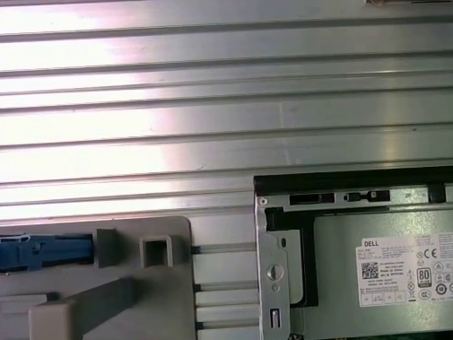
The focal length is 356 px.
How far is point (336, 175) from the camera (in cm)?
21.0
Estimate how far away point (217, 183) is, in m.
0.377
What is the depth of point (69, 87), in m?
0.376
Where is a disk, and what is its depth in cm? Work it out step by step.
Location: (41, 252)
Opposite edges: (39, 236), (42, 268)
Span in the image = √((42 − 39)² + (268 − 236)²) = 32 px
True span ≈ 2.3 cm
Distance from the camera = focal length × true span ÷ span in the image = 356 × 2.3 ÷ 32 = 25.6 cm
